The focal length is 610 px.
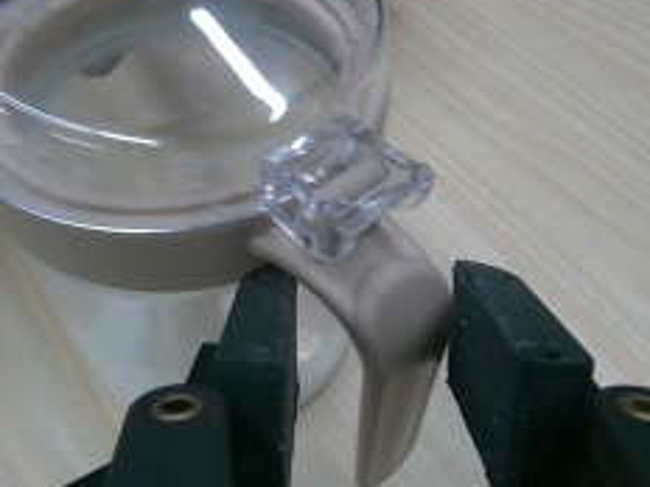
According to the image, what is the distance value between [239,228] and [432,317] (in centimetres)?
3.3

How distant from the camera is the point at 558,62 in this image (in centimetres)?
27.3

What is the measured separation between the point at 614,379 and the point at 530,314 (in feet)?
0.39

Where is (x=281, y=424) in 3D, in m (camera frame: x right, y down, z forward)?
(-0.005, 0.022, 0.072)

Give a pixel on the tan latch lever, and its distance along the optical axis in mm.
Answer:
(390, 342), 87 mm

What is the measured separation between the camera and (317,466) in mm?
160

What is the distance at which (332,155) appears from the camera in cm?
9.6

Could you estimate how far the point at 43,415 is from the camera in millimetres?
165

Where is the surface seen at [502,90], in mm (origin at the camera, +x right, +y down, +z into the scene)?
(75, -64, 259)

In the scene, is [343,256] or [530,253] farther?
[530,253]

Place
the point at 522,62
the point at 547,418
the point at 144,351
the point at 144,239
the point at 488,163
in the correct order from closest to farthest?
the point at 547,418, the point at 144,239, the point at 144,351, the point at 488,163, the point at 522,62

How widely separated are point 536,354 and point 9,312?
166 mm

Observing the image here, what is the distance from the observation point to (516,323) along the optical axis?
7.9 cm

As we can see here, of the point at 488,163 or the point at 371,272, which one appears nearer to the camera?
the point at 371,272

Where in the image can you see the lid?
(152,116)

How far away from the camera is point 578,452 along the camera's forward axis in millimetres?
72

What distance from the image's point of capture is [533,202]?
0.22 metres

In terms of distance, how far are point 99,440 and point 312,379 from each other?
0.198 feet

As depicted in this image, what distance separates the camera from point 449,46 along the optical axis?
0.904 feet
